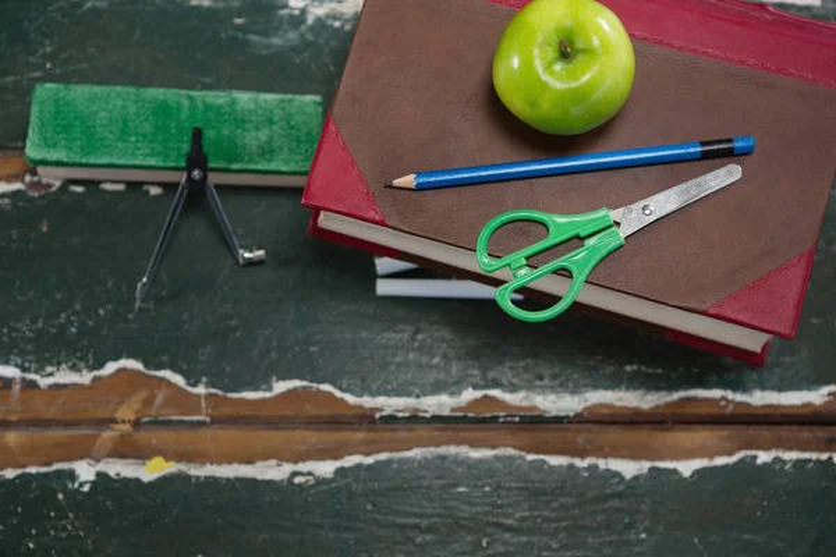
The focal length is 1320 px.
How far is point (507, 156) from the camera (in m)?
0.637
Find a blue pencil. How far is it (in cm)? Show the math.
Position in the image: (576, 163)
Edges: (386, 183), (754, 144)
Size in pixels = sqrt((754 - 386)**2 + (183 - 144)**2) = 370 px
Physical size ~ 17.6 cm
Distance = focal length * physical size / size in pixels = 1320 * 17.6 / 370 = 62.8 cm
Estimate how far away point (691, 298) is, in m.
0.631
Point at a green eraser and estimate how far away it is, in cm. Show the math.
Position in the image: (167, 134)
Edges: (31, 131), (318, 137)
Size in pixels = sqrt((318 - 31)**2 + (137 - 131)**2) = 287 px
Physical size ~ 15.1 cm
Distance = focal length * physical size / size in pixels = 1320 * 15.1 / 287 = 69.4 cm
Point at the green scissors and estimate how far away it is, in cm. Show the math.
Position in the image: (594, 234)
Edges: (485, 270), (741, 170)
Size in pixels = sqrt((741 - 485)**2 + (270 - 170)**2) = 275 px
Physical size ~ 13.0 cm
Distance = focal length * physical size / size in pixels = 1320 * 13.0 / 275 = 62.4 cm
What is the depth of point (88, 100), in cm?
69.7
